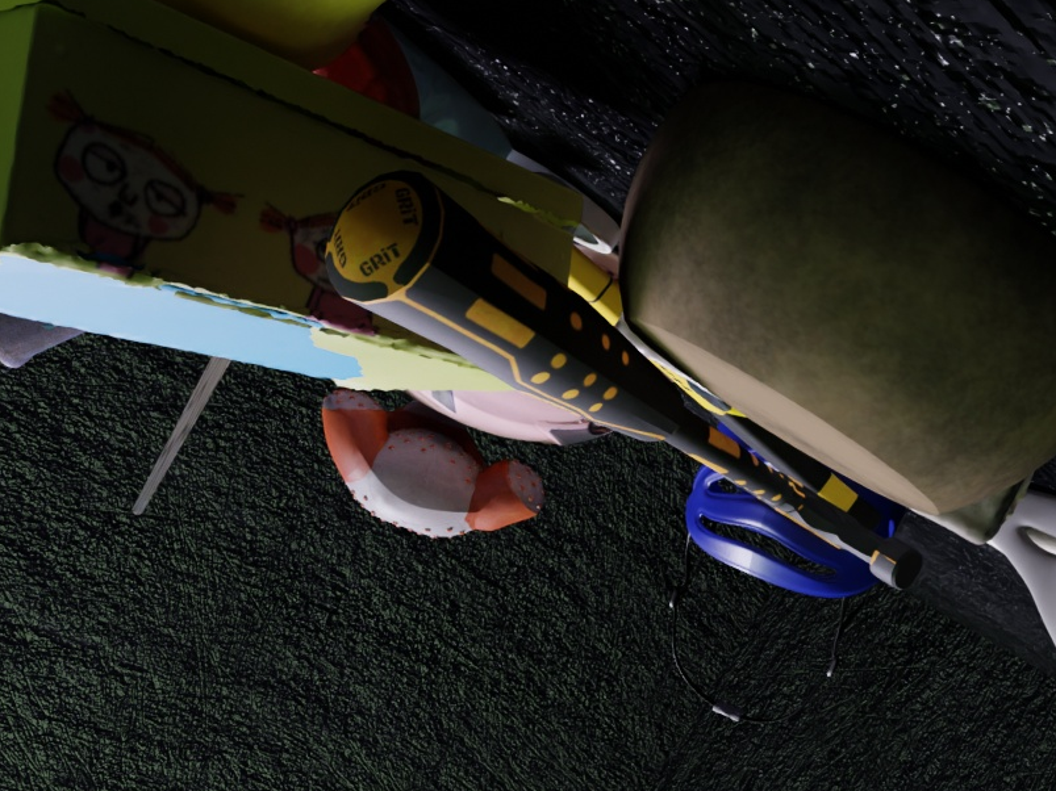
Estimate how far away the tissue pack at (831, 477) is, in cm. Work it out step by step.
Opposite edges: (620, 330), (1025, 494)
True span ≈ 18.9 cm
Span in pixels = √((1025 - 620)² + (494 - 330)²) = 437 px
Focal length ≈ 1210 px
Depth = focal length · true span / span in pixels = 1210 · 18.9 / 437 = 52.3 cm
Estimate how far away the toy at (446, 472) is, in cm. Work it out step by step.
Opposite edges: (321, 404), (537, 514)
True span ≈ 17.4 cm
Span in pixels = √((537 - 321)² + (514 - 404)²) = 242 px
Depth = focal length · true span / span in pixels = 1210 · 17.4 / 242 = 87.0 cm
